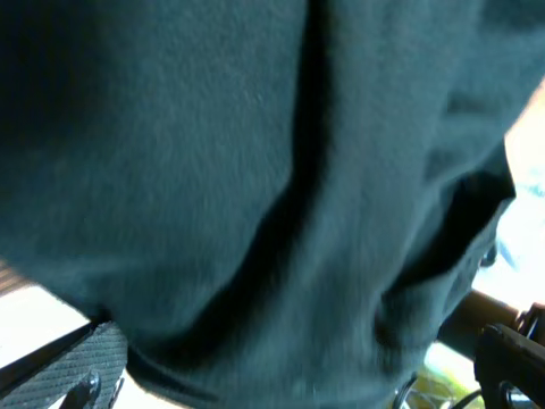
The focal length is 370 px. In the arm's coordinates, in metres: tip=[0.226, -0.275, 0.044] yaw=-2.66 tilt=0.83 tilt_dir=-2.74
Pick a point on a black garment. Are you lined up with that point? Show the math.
Black garment: at (223, 163)
Going straight down, the gripper lands at: (268, 312)
Gap right in the image ~ 0.000 m
Gap up in the image ~ 0.041 m
Image right, in the arm's axes = (cos(yaw), sin(yaw)) = (cos(-2.66), sin(-2.66)) = (-0.886, -0.463)
Image up, in the arm's axes = (-sin(yaw), cos(yaw)) = (0.463, -0.886)
Move = gap right * image right + gap up * image up = 0.000 * (-0.886, -0.463) + 0.041 * (0.463, -0.886) = (0.019, -0.036) m
New position = tip + move = (0.226, -0.275) + (0.019, -0.036) = (0.245, -0.311) m
Distance to move = sqrt(0.019**2 + (-0.036)**2) = 0.041 m
Lined up (within 0.02 m)? 0.041 >= 0.02, so no
